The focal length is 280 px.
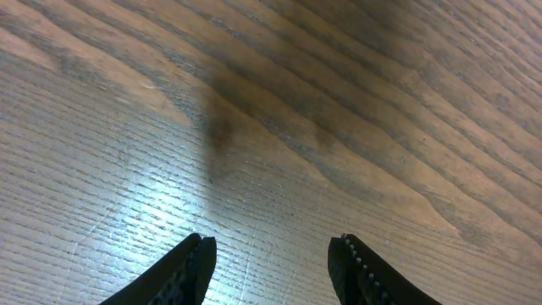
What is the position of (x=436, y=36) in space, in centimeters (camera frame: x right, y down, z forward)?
(8.1, -5.8, 13.5)

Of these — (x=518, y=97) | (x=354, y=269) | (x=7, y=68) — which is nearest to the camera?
(x=354, y=269)

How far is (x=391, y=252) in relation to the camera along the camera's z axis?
154mm

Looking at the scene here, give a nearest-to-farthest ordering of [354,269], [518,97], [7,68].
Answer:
[354,269], [7,68], [518,97]

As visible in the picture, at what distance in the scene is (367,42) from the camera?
131 mm

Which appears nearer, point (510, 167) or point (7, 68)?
point (7, 68)

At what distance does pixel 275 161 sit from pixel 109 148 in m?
0.08

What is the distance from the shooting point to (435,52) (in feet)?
0.45

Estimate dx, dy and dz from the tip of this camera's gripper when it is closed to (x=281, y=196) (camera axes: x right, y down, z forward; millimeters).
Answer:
(5, -12, 44)

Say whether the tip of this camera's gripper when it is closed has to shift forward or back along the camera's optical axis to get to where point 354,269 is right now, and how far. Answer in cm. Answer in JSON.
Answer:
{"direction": "back", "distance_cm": 2.7}

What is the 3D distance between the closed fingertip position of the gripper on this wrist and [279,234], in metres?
0.05

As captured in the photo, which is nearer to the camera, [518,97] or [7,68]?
[7,68]

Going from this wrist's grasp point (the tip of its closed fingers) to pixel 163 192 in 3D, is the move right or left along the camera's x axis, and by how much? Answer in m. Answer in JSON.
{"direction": "left", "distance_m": 0.051}

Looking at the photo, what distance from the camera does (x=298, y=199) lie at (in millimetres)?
140

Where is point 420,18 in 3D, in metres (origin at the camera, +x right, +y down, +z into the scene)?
(0.072, -0.066, 0.132)

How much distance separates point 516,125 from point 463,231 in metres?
0.07

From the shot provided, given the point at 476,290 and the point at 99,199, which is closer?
the point at 99,199

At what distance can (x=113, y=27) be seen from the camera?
116 mm

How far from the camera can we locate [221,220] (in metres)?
0.14

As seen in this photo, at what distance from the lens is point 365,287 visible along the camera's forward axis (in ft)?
0.20

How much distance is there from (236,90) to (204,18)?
34mm

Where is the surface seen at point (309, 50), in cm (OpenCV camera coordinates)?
(1.7, -4.8, 12.8)

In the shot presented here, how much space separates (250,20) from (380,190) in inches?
4.18

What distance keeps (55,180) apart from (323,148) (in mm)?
125

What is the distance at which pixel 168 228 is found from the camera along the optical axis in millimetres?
134

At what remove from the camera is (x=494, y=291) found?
16.9cm

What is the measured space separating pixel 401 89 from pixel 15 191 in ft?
0.61
